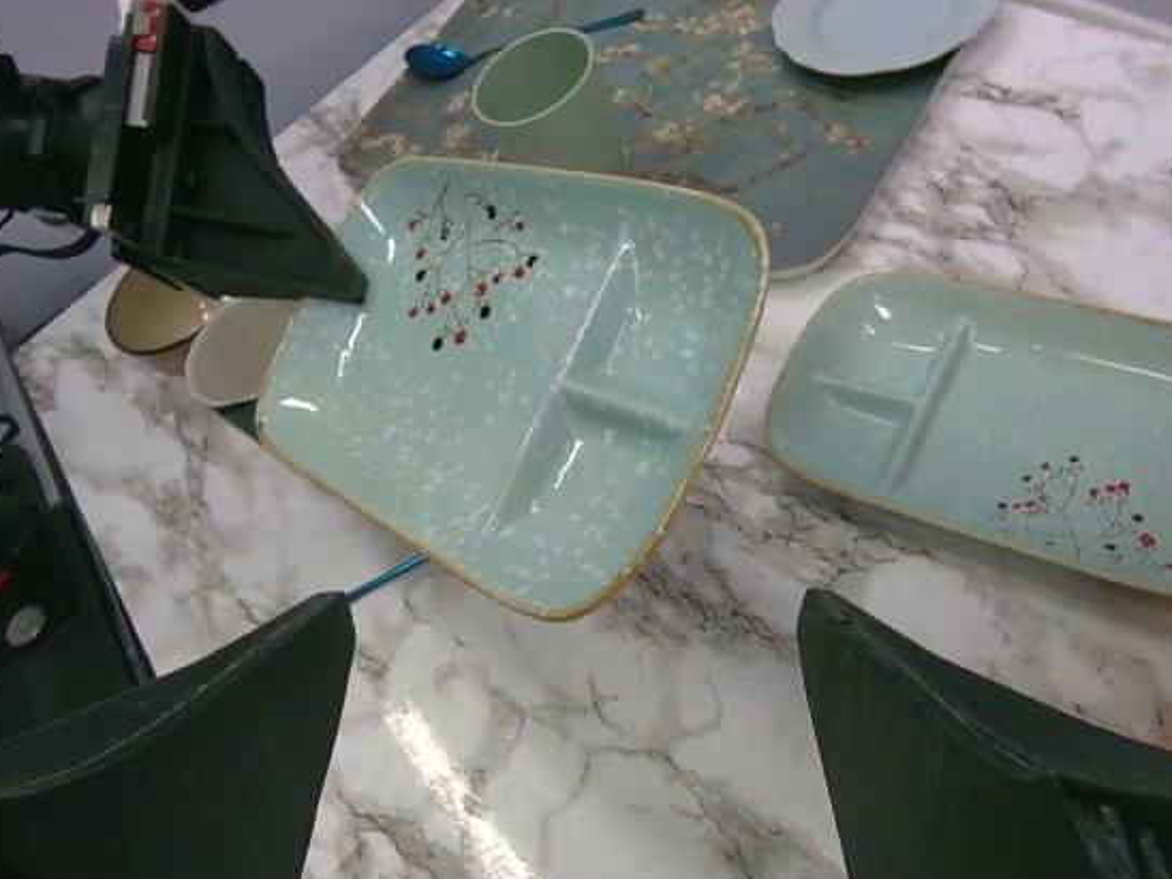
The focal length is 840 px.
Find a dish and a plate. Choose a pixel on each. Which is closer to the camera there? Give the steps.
Dish: pixel (837, 26), depth ≈ 57.7 cm
Plate: pixel (518, 405), depth ≈ 28.7 cm
Depths: 28.7 < 57.7
Closer: plate
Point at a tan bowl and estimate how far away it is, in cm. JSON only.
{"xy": [157, 319], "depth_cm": 61.4}
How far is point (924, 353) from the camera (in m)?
0.42
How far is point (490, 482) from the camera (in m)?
0.28
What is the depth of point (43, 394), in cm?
69.6
